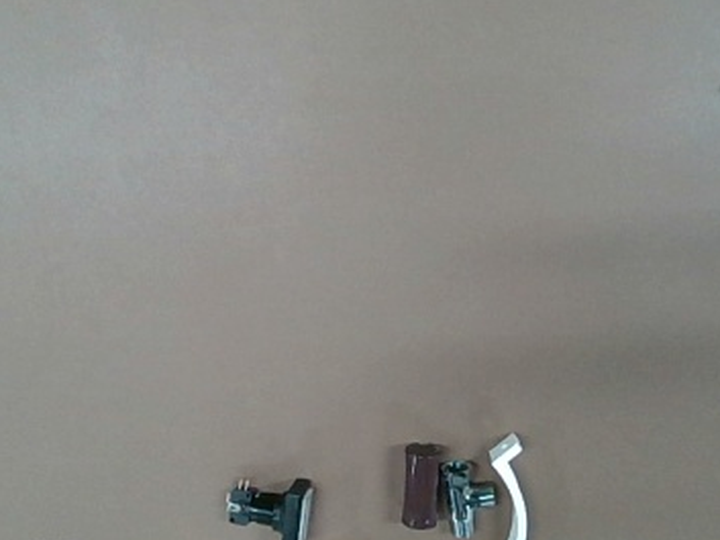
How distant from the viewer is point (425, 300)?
609mm

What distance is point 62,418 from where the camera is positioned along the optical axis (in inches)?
24.43

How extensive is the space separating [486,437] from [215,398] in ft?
0.709

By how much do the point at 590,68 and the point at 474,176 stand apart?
0.116 m

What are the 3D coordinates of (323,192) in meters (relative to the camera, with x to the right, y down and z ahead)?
(-0.028, -0.058, 0.599)

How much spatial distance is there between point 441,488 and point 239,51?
0.367m

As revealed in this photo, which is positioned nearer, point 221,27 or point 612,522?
point 221,27

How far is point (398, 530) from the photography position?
24.88 inches

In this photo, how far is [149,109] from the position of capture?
0.591m

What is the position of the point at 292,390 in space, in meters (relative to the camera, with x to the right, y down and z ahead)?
(-0.053, 0.095, 0.618)

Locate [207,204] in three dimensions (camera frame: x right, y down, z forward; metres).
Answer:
(-0.116, -0.049, 0.600)

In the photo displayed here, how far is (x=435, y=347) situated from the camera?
61.4 centimetres

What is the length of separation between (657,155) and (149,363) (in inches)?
16.53

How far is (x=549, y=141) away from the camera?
0.595 metres

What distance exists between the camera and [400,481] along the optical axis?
627mm

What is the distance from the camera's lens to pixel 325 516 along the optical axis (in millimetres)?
630

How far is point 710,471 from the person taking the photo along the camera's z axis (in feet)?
2.054

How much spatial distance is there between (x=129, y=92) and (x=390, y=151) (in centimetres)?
19.9

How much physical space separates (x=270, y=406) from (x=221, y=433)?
4.5 centimetres

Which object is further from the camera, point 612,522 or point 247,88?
point 612,522
